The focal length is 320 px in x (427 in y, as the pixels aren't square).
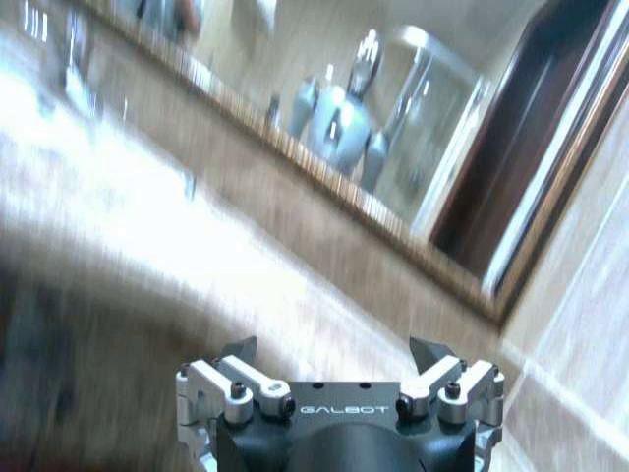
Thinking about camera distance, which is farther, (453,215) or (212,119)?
(453,215)

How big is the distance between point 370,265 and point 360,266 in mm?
21

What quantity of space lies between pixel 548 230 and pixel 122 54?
0.940 metres

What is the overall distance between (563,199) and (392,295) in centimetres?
36.0

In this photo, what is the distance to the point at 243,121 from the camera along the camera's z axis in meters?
0.696

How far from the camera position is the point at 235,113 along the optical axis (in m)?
0.696

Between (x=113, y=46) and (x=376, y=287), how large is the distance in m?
0.695

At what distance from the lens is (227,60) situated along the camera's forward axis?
69.8 centimetres

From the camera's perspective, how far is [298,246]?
2.275 feet

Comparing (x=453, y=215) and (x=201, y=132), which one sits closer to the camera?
(x=201, y=132)

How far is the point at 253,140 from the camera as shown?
70.0 cm

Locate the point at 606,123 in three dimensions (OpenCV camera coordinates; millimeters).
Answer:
(545, -168, 595)

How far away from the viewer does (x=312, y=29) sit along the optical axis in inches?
27.94

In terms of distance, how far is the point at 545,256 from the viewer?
64.4 centimetres

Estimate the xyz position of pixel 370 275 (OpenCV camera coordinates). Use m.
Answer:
(0.114, 0.053, 0.686)

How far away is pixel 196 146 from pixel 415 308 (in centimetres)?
55.4

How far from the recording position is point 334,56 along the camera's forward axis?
2.323 feet

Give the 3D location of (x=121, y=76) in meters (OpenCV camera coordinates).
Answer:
(-0.440, -0.281, 0.713)

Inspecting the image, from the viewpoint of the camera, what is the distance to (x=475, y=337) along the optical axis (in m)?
0.676

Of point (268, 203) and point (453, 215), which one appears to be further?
point (453, 215)

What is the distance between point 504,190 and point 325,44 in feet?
1.908
